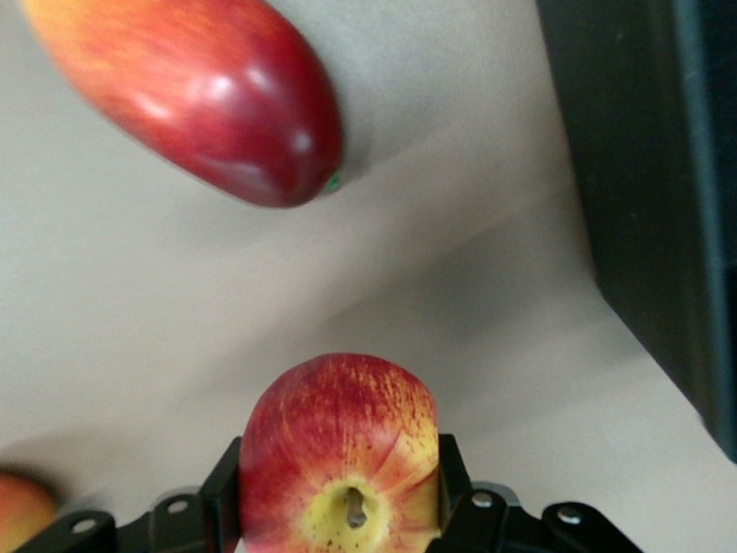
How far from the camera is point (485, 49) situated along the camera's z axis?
7.33 inches

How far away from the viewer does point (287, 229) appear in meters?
0.213

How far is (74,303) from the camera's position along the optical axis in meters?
0.224

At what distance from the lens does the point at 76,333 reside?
230 millimetres

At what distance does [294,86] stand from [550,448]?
235mm

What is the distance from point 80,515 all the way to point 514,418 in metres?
0.211

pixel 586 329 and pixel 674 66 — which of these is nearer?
pixel 674 66

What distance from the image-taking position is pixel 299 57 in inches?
5.82

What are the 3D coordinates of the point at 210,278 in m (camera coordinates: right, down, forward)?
(-0.076, 0.001, 0.221)

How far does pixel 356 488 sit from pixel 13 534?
0.216 m

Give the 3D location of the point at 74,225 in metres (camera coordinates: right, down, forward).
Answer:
(-0.134, -0.023, 0.210)

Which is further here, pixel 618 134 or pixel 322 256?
pixel 322 256

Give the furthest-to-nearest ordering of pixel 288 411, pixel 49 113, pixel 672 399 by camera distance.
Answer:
1. pixel 672 399
2. pixel 49 113
3. pixel 288 411

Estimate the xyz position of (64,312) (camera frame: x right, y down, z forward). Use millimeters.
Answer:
(-149, 18, 226)

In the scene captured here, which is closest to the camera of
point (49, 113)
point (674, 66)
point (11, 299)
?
point (674, 66)

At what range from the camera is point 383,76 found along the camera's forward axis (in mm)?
189

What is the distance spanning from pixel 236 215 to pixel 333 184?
0.047 m

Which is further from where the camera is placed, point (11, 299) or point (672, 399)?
point (672, 399)

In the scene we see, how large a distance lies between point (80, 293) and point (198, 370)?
0.219ft

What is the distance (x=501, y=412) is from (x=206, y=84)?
21.4 cm

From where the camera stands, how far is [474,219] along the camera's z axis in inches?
8.35

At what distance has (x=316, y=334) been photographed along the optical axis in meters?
0.233

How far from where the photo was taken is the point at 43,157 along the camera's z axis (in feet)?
0.654
